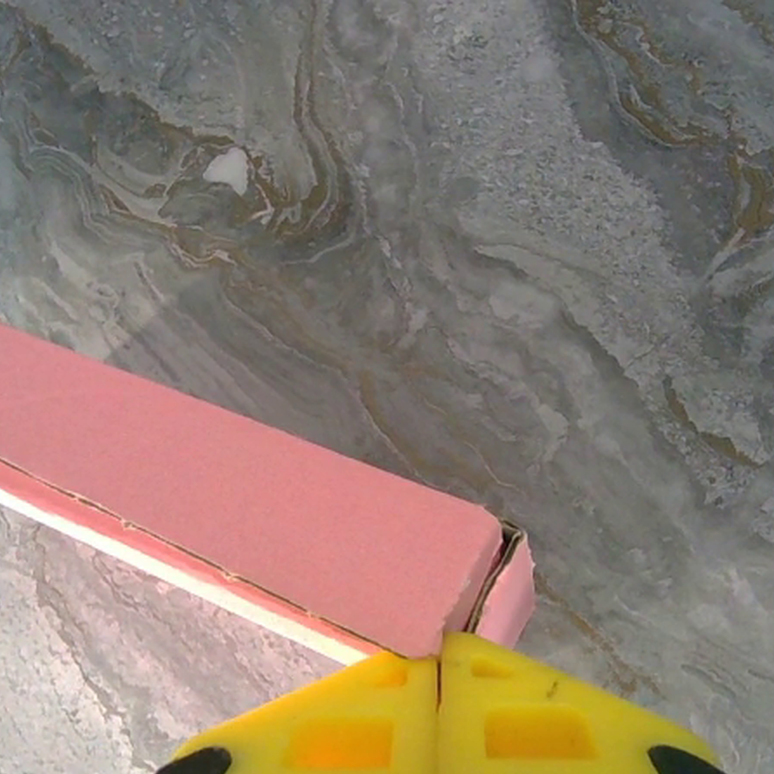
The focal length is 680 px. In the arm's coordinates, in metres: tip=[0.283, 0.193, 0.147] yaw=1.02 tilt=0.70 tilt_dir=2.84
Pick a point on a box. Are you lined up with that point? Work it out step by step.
Box: at (188, 488)
Spot straight below the gripper: (522, 616)
Offset right in the image ≈ -0.039 m
Offset up in the image ≈ 0.027 m
Image right, in the arm's axes = (cos(yaw), sin(yaw)) = (cos(1.02), sin(1.02)) = (0.523, 0.852)
Image up, in the arm's axes = (-sin(yaw), cos(yaw)) = (-0.852, 0.523)
Move = offset right × image right + offset up × image up = -0.039 × (0.523, 0.852) + 0.027 × (-0.852, 0.523) = (-0.043, -0.019) m
Goal = tip + move = (0.283, 0.193) + (-0.043, -0.019) = (0.240, 0.174) m
Distance to move = √((-0.043)² + (-0.019)²) = 0.047 m
Lined up (within 0.02 m)? 0.047 ≥ 0.02, so no
